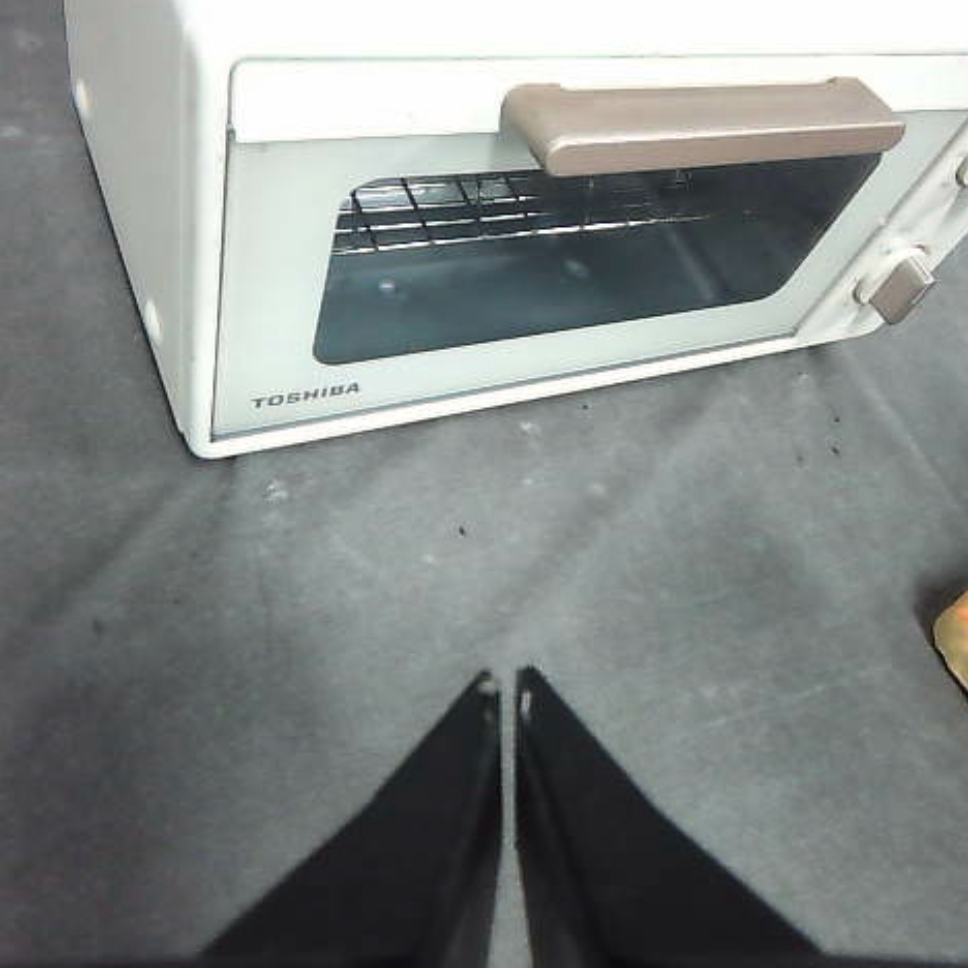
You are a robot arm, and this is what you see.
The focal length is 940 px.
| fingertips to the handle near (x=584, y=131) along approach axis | 15.2 cm |
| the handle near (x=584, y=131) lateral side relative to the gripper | right |
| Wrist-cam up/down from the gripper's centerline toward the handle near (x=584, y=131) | up |
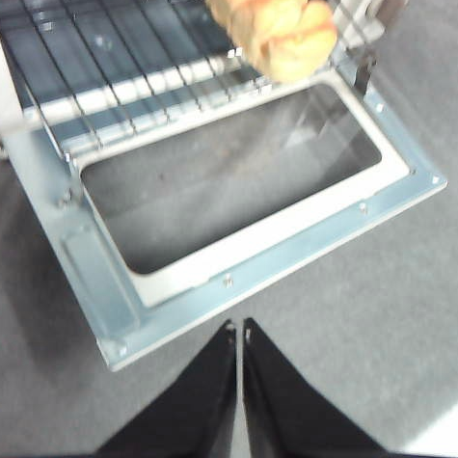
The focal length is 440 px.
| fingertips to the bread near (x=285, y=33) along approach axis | 18.9 cm |
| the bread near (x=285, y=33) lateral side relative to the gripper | right |
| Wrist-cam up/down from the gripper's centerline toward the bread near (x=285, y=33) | up |
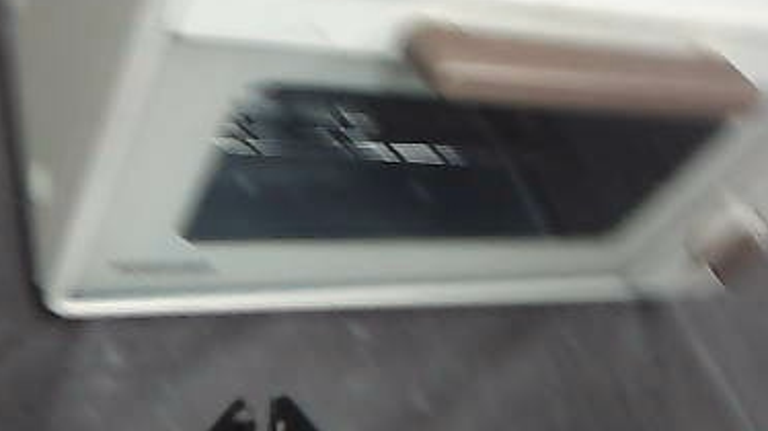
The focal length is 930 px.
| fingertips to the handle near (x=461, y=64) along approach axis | 15.4 cm |
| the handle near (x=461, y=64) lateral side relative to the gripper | right |
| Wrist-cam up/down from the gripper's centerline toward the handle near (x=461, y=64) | up |
